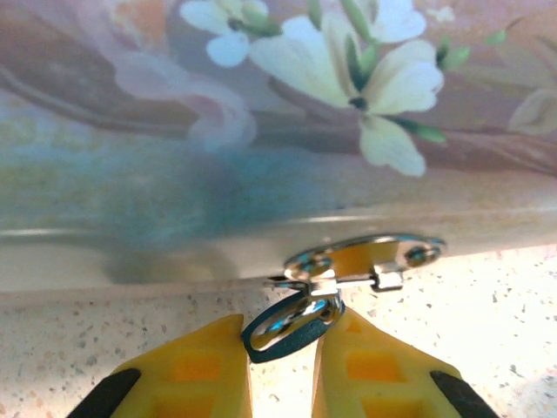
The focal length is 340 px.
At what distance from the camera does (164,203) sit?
0.168ft

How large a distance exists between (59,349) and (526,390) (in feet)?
0.643

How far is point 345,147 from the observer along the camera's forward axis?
0.181ft

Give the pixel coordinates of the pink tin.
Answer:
(261,131)

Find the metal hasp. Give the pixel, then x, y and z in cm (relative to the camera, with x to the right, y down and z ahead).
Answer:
[365, 257], at (1.6, 0.9, 6.4)

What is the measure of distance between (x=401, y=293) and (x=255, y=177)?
121 mm

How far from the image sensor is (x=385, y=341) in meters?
0.074

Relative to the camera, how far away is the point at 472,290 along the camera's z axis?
0.157m

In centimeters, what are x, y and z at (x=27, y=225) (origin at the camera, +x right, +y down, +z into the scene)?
(-3.6, 0.3, 4.8)

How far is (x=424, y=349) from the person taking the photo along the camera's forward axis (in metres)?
0.147

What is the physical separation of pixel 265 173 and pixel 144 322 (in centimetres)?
10.3

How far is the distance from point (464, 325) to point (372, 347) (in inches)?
4.17

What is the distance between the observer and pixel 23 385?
0.118m

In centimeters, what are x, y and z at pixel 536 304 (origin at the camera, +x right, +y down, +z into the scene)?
(12.4, 4.6, 16.1)

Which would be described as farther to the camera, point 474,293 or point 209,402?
point 474,293

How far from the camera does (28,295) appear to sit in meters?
0.123

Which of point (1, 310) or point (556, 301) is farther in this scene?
point (556, 301)

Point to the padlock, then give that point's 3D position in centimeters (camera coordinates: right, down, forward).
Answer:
[291,324], at (0.3, 2.6, 7.6)

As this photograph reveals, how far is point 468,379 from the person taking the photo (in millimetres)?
148

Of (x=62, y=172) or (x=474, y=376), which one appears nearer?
(x=62, y=172)
